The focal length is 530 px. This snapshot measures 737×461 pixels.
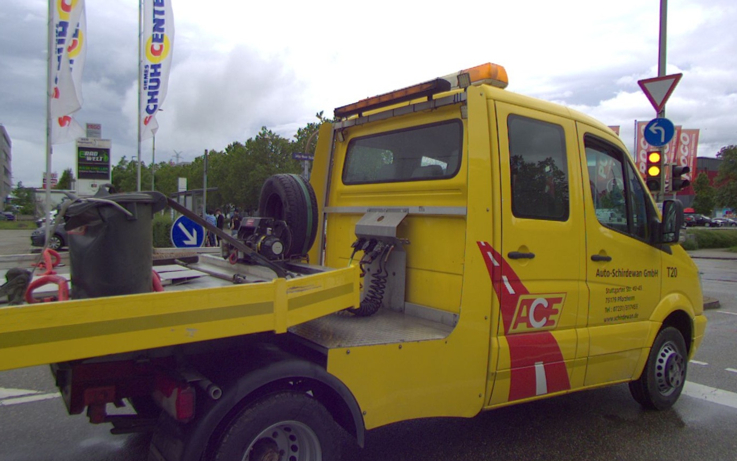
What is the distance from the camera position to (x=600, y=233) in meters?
3.97

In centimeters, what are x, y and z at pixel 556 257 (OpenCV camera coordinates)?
(124, 17, 363)

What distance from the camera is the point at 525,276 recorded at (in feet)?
11.3

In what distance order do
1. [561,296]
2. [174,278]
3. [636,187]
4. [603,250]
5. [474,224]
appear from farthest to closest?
[636,187]
[603,250]
[561,296]
[474,224]
[174,278]

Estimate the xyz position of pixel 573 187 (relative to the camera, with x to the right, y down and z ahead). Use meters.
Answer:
(1.42, -0.29, 3.80)

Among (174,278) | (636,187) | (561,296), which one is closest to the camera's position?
(174,278)

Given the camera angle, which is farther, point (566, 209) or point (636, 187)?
point (636, 187)

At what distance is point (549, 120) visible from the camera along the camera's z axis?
3.67 meters

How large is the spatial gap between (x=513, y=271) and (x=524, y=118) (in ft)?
3.11

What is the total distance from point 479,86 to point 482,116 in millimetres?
200

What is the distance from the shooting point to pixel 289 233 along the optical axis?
3391 millimetres

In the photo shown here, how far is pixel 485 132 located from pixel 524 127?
1.03 feet

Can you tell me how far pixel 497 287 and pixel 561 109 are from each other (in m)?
1.38

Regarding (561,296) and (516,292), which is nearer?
(516,292)

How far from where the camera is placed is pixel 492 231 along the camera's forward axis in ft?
10.7

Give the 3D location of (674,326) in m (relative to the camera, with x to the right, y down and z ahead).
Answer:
(2.66, 0.80, 4.88)

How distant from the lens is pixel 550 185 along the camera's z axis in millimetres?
3664

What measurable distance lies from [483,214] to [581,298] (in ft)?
3.65

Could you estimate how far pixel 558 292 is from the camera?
12.0ft

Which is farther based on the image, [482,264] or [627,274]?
[627,274]

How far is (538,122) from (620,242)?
1.22 meters

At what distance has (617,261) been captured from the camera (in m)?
4.09

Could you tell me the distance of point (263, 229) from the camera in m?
3.21
